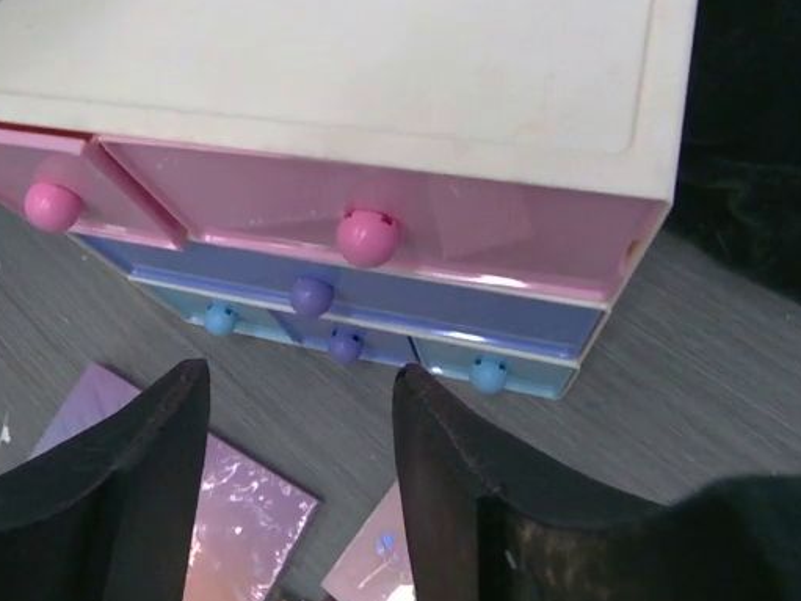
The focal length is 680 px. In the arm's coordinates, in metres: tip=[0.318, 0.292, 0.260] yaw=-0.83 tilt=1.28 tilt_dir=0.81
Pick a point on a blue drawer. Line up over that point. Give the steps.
Blue drawer: at (514, 324)
Spot straight below the gripper: (403, 495)
Gap right in the picture ~ 0.057 m
Gap up in the picture ~ 0.048 m
Picture right, in the arm's axes = (cos(yaw), sin(yaw)) = (cos(-0.83), sin(-0.83)) = (0.675, -0.738)
Picture up, in the arm's axes = (-sin(yaw), cos(yaw)) = (0.738, 0.675)
Move = gap right * picture right + gap up * picture up = 0.057 * (0.675, -0.738) + 0.048 * (0.738, 0.675) = (0.074, -0.010) m
New position = tip + move = (0.318, 0.292) + (0.074, -0.010) = (0.392, 0.282) m
Distance to move = sqrt(0.074**2 + (-0.010)**2) = 0.075 m
Lined up already (within 0.02 m)? 0.075 >= 0.02, so no
